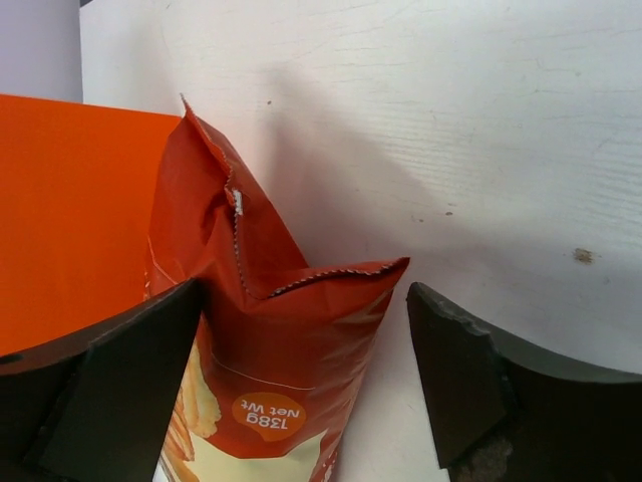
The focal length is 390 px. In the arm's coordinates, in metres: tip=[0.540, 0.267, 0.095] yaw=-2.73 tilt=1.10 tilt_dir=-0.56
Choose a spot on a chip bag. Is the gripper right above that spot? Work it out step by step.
Chip bag: at (282, 373)
Going straight down, the gripper lands at: (304, 290)
Gap right in the image ≈ 0.006 m (measured in the arm's xy plane; from this camera angle, the point appears left of the landing spot)
Gap up in the image ≈ -0.026 m
Image right, in the arm's axes = (cos(yaw), sin(yaw)) = (cos(-2.73), sin(-2.73)) = (-0.916, -0.400)
Image up, in the arm's axes = (-sin(yaw), cos(yaw)) = (0.400, -0.916)
Move = gap right * image right + gap up * image up = 0.006 * (-0.916, -0.400) + (-0.026) * (0.400, -0.916) = (-0.016, 0.021) m
Goal = tip + move = (0.540, 0.267) + (-0.016, 0.021) = (0.524, 0.288) m
Distance to move = sqrt((-0.016)^2 + 0.021^2) = 0.026 m
Lined up (within 0.02 m)? 0.026 >= 0.02, so no
